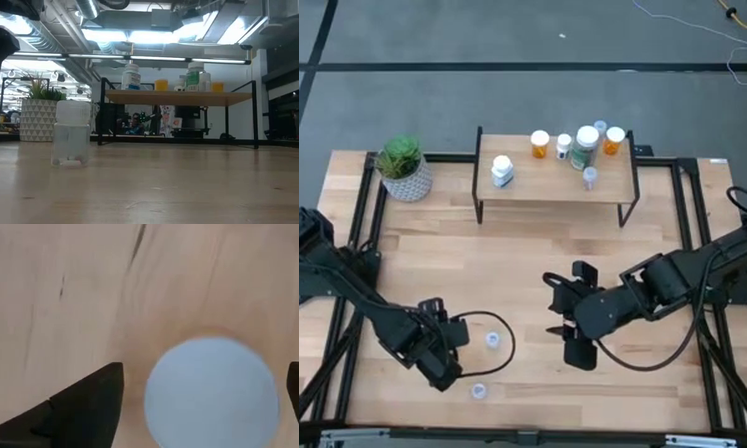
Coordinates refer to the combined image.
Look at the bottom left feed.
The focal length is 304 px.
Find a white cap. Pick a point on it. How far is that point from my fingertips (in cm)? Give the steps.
Where the fingertips would meet: pixel (202, 379), depth: about 11.0 cm
White cap: pixel (213, 400), depth: about 9.8 cm
Ahead = object depth - fingertip depth = 9.8 - 11.0 = -1.2 cm
Right of the fingertips: about 0.2 cm
Down from the fingertips: about 0.5 cm
Distance = sqrt(ahead^2 + right^2 + down^2) = sqrt((-1.2)^2 + 0.2^2 + 0.5^2) = 1.3 cm
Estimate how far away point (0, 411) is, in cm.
17.4
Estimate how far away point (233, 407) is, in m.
0.10
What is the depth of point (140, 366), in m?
0.17
